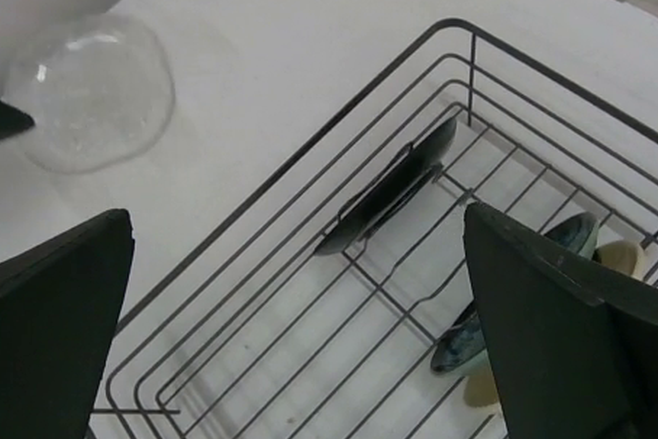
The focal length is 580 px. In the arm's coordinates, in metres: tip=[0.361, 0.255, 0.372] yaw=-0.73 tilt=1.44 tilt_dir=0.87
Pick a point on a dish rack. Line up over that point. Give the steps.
Dish rack: at (267, 365)
Going straight down, the gripper lands at: (409, 407)
Error right in the picture: about -0.114 m
Error up in the picture: about 0.036 m
Picture right, in the arm's axes = (cos(yaw), sin(yaw)) = (cos(-0.73), sin(-0.73)) = (0.745, -0.667)
Picture up, in the arm's axes = (-sin(yaw), cos(yaw)) = (0.667, 0.745)
Move = error right * picture right + error up * picture up = -0.114 * (0.745, -0.667) + 0.036 * (0.667, 0.745) = (-0.061, 0.103) m
Goal = tip + move = (0.361, 0.255) + (-0.061, 0.103) = (0.300, 0.358) m
Length of the move = sqrt((-0.061)^2 + 0.103^2) = 0.120 m
Lined up before the move (within 0.02 m)? 0.120 >= 0.02, so no
